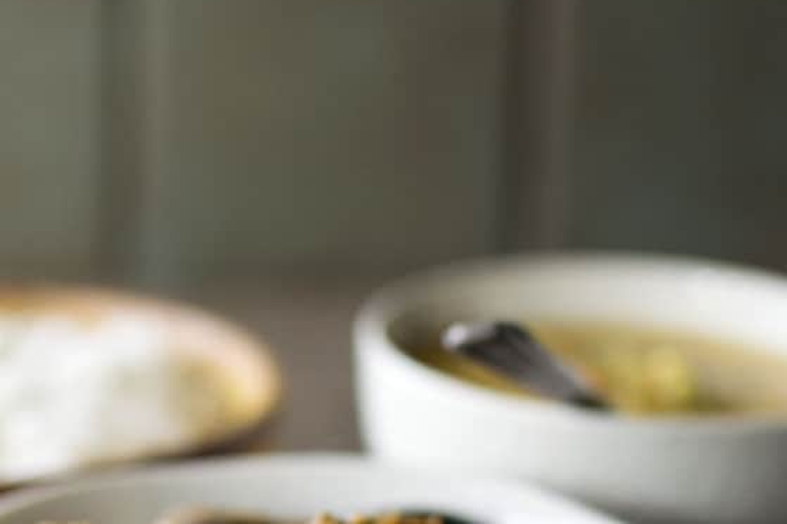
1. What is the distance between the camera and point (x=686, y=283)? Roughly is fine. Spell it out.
seventy-five centimetres
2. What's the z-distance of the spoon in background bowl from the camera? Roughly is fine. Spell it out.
sixty-five centimetres
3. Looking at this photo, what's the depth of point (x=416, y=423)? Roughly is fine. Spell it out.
sixty-four centimetres
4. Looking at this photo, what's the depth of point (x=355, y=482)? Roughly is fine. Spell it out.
fifty-nine centimetres
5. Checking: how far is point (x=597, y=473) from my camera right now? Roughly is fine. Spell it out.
sixty centimetres
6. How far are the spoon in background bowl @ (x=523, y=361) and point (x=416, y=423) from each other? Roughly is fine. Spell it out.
four centimetres
